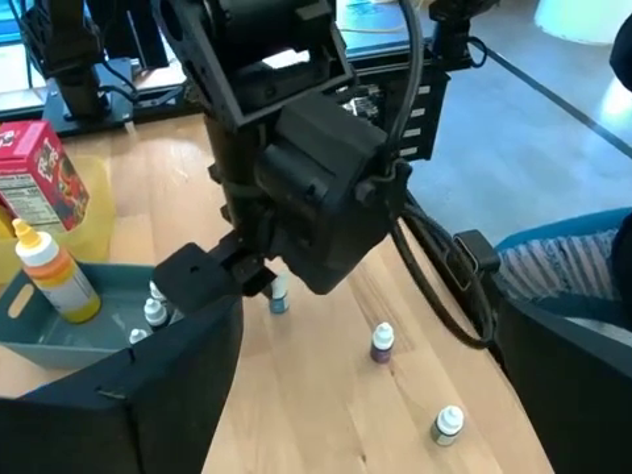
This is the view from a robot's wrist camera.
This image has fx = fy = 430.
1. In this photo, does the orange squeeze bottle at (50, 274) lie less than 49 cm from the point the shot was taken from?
yes
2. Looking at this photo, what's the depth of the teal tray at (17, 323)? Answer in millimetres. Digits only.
378
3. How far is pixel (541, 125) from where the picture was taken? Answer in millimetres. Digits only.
2104
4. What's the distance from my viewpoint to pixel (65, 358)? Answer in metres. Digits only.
0.355
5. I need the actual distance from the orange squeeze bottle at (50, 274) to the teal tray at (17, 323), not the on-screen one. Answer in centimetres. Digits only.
5.8
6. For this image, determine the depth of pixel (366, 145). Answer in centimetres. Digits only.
18.9
